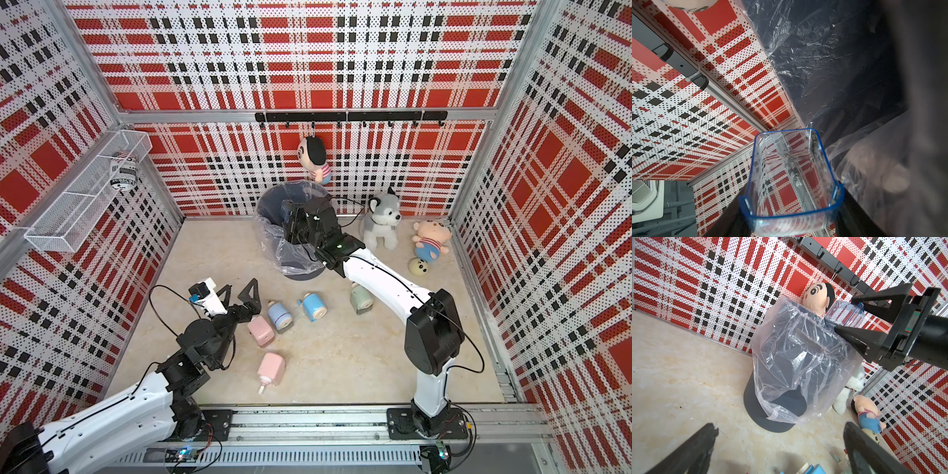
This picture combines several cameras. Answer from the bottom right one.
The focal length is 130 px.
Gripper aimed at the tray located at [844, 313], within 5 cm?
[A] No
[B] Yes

[A] No

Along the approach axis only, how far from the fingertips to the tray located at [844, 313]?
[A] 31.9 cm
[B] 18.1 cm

[B] 18.1 cm

